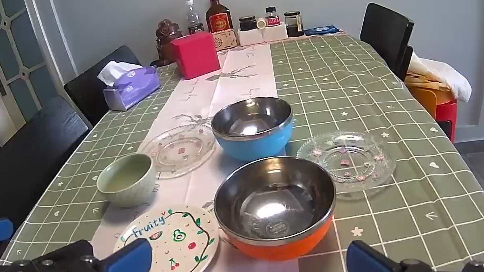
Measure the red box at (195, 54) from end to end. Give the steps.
True size ≈ 12.4 cm
Edges: (176, 60), (215, 49)
Size in pixels = sqrt((215 - 176)^2 + (60 - 49)^2) = 41 px
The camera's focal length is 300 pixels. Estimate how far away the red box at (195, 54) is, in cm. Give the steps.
Distance from the camera = focal length * true size / size in pixels = 300 * 12.4 / 41 = 90.7 cm
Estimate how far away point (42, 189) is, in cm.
57.9
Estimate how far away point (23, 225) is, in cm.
46.4
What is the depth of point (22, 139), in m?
0.58
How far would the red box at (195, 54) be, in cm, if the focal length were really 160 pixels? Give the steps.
Distance from the camera = focal length * true size / size in pixels = 160 * 12.4 / 41 = 48.4 cm
